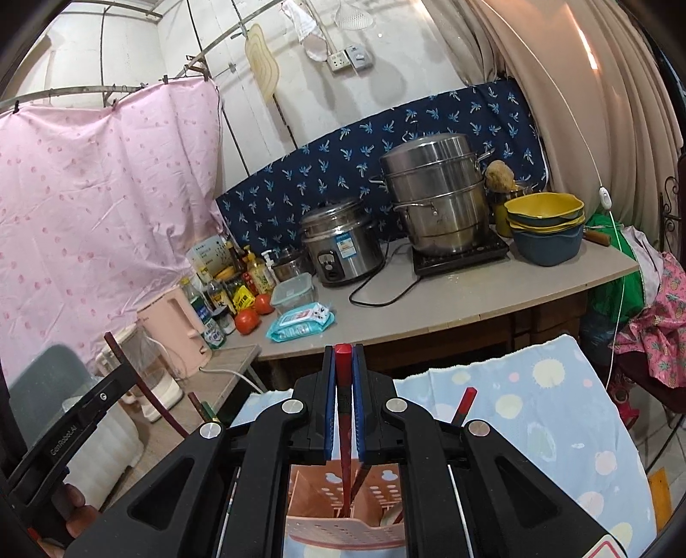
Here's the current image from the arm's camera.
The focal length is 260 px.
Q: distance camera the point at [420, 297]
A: About 0.658 m.
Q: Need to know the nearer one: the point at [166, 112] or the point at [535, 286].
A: The point at [535, 286].
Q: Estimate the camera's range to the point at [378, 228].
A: About 1.086 m.
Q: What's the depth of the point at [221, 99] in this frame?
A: About 1.001 m.
